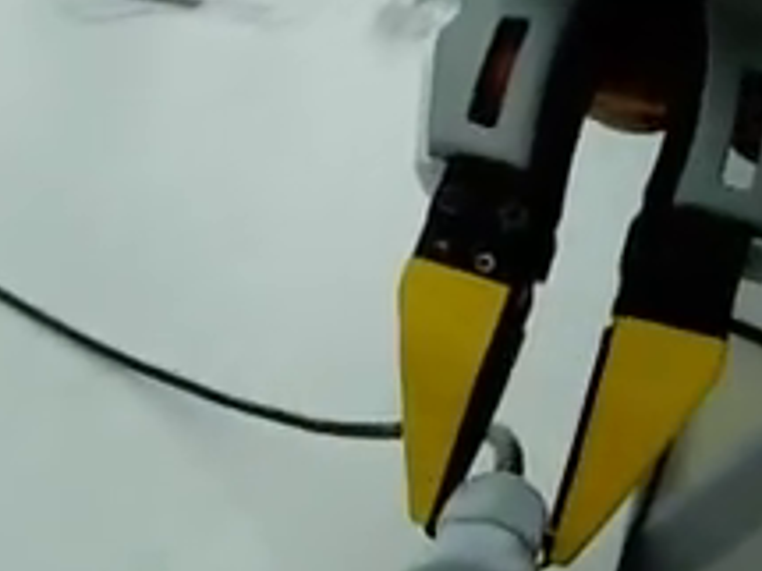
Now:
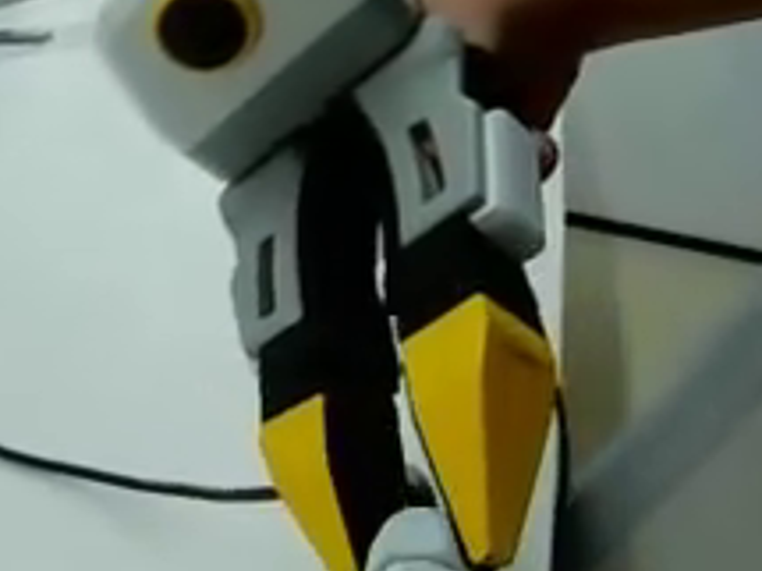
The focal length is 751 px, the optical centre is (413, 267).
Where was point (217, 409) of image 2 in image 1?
[318, 369]
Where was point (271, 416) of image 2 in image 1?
moved
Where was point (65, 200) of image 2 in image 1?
[198, 150]
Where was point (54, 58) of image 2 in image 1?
[203, 23]
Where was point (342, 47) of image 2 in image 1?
moved
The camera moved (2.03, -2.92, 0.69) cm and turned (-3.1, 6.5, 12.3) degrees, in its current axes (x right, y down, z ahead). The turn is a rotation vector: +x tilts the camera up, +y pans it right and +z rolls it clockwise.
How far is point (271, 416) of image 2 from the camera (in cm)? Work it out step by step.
Match in image 1: it moved, so can't triangulate
Estimated depth ≈ 17.0 cm
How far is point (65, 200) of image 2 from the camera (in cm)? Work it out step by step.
Match in image 1: (198, 150)
Lens distortion: too large to triangulate
Estimated depth ≈ 61.2 cm
